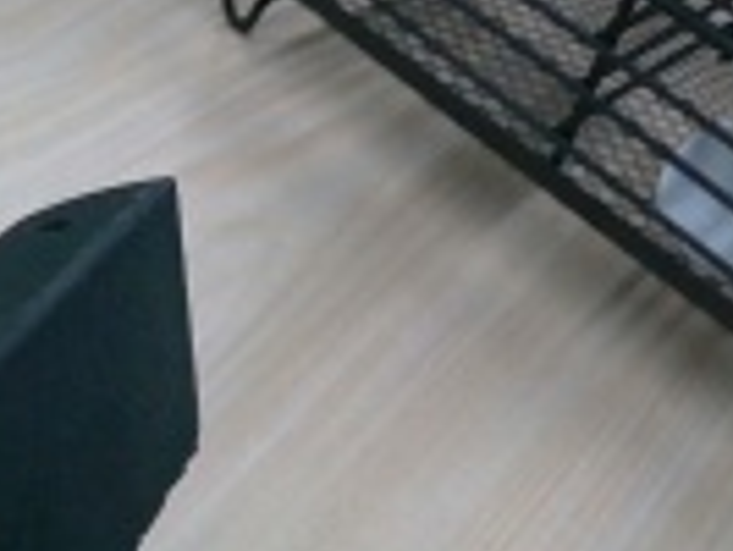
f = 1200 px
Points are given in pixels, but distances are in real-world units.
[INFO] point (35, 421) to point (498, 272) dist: 18.7cm
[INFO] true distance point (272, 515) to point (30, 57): 12.2cm
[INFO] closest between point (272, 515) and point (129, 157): Point (272, 515)
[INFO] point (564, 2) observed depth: 32.6cm
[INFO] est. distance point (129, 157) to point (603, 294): 10.4cm
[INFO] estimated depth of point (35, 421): 7.7cm
